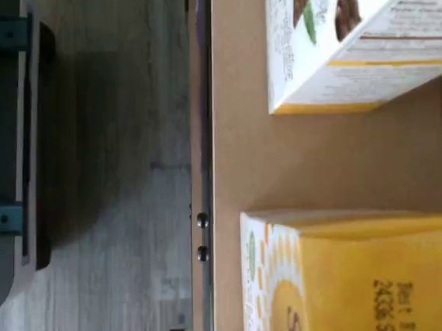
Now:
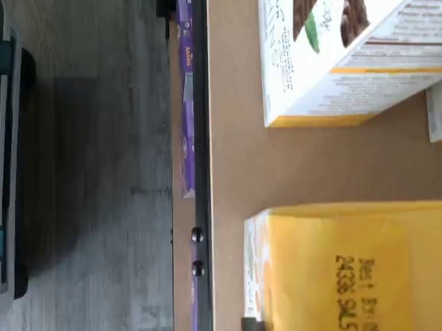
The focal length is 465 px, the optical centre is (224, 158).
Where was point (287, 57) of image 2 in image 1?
[288, 45]
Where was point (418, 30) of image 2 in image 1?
[416, 25]
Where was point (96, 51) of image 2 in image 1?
[115, 25]
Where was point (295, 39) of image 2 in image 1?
[294, 27]
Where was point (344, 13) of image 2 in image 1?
[338, 5]
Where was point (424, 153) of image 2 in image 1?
[438, 141]
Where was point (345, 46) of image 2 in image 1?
[339, 40]
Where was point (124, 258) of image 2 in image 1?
[144, 232]
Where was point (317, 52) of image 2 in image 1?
[314, 43]
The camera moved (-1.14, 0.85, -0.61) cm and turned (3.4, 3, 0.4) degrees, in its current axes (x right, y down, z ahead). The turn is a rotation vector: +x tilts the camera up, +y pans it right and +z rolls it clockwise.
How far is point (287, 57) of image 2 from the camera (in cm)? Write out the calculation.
Same point in image 1: (288, 45)
Lens distortion: small
Without the rotation = (288, 45) rotated by (-3.4, -3, -0.4) degrees = (262, 74)
Shift in x = 262 - 287 = -25 px
Pixels from centre = 262 - 224 = 38 px
Depth = (focal length · move right - pixels from centre · move ahead) / shift = (465 · (-1.14) - 38 · (-0.61)) / (-25) = (-530.1 - (-23.18)) / (-25) = -506.92 / (-25) = 20.3 cm
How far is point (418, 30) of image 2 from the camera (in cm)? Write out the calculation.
Same point in image 1: (416, 25)
Lens distortion: small
Without the rotation = (416, 25) rotated by (-3.4, -3, -0.4) degrees = (385, 55)
Shift in x = 385 - 418 = -33 px
Pixels from centre = 385 - 224 = 161 px
Depth = (focal length · move right - pixels from centre · move ahead) / shift = (465 · (-1.14) - 161 · (-0.61)) / (-33) = (-530.1 - (-98.21)) / (-33) = -431.89 / (-33) = 13.1 cm
